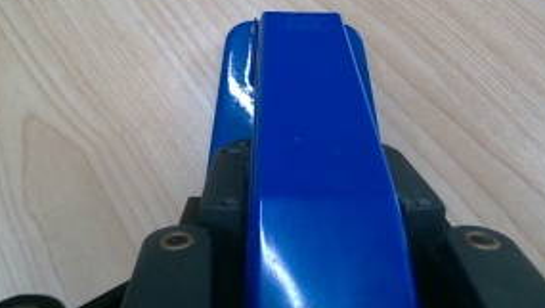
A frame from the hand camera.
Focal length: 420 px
The photo places the point at (73,245) at a depth of 123 millimetres.
The distance between the lens and the glossy blue stapler seen at (310,175) is 75 millimetres.
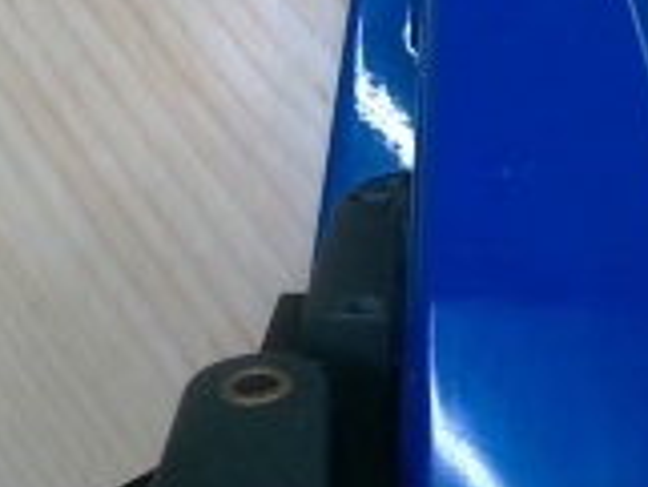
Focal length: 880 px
The photo places the stapler seen at (549,223) at a depth of 75 millimetres.
The distance between the lens and the point at (517,42) is 90 millimetres.
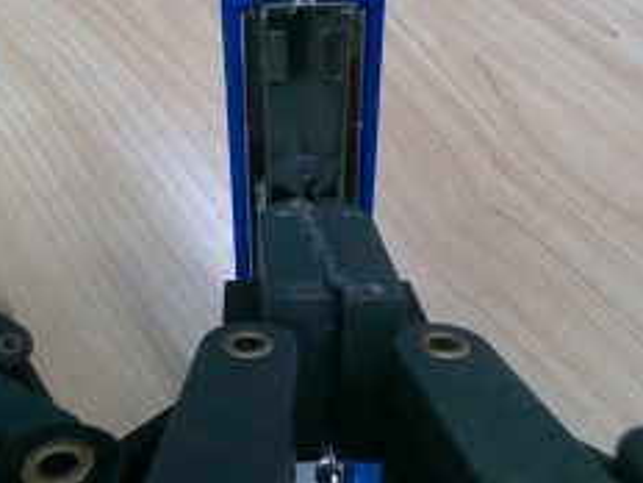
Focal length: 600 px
The photo places the point at (126,309) at a depth of 184 millimetres.
The distance between the lens and the point at (117,12) is 246 millimetres.
